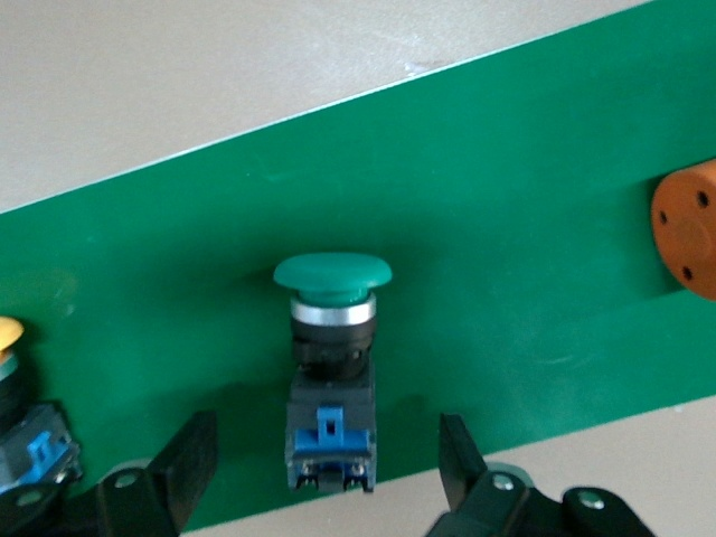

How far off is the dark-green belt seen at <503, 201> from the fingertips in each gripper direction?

6.1 cm to the right; 8.5 cm up; 0.4 cm back

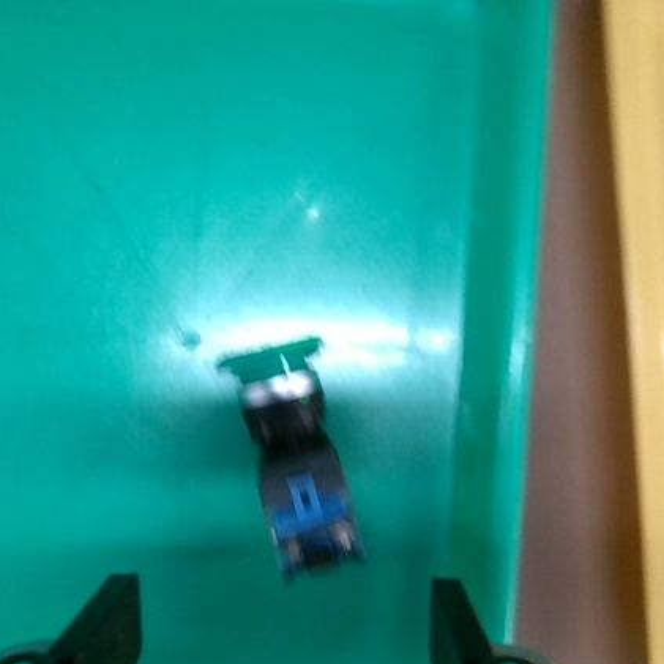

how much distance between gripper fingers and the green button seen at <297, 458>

5.5 cm

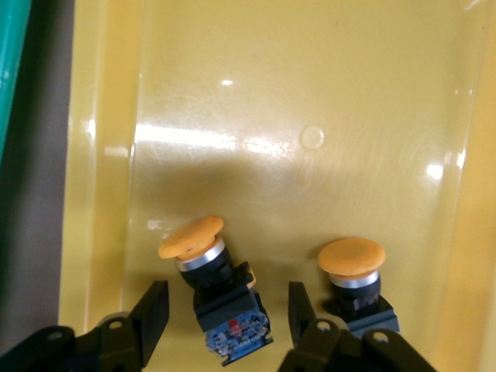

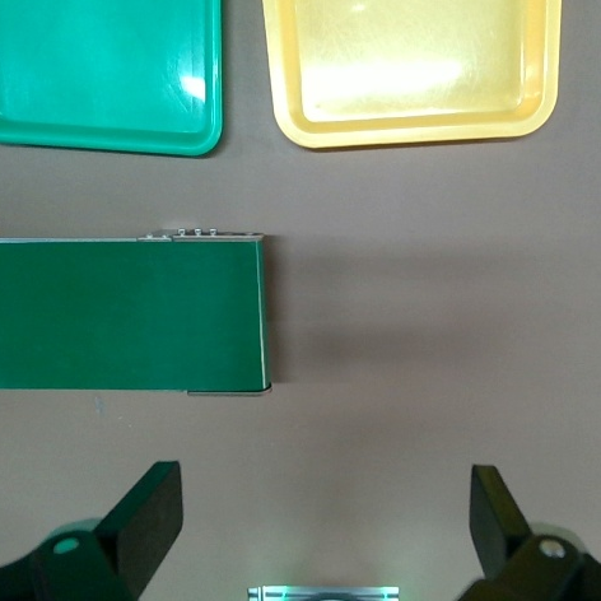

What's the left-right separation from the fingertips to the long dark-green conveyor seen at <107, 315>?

23.0 cm to the left

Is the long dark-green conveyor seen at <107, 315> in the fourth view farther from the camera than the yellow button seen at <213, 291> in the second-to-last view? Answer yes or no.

Yes

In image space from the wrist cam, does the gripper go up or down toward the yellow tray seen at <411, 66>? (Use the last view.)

Up

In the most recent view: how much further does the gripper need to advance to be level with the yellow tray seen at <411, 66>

33.9 cm

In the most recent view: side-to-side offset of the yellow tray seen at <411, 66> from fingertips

6.1 cm to the right

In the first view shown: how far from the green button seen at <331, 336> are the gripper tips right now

4.8 cm

